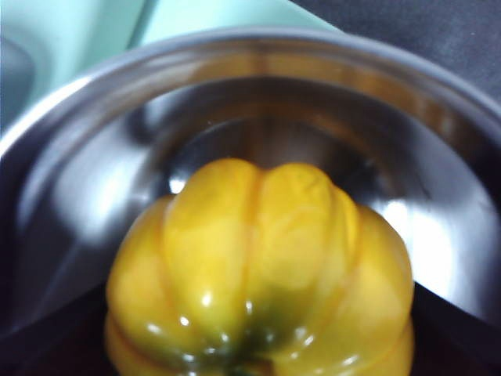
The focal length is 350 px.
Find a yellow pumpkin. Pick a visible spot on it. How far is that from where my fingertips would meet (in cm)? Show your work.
Where the fingertips would meet: at (259, 271), depth ≈ 12.3 cm
Yellow pumpkin: at (258, 272), depth ≈ 7.5 cm
Forward = object depth − fingertip depth = 7.5 − 12.3 = -4.8 cm
Right of the fingertips ≈ -0.1 cm
Down from the fingertips ≈ -1.2 cm
Distance = √(forward² + right² + down²) = √((-4.8)² + (-0.1)² + (-1.2)²) = 4.9 cm
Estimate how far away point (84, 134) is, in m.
0.129
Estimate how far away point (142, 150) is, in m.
0.147
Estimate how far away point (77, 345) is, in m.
0.079
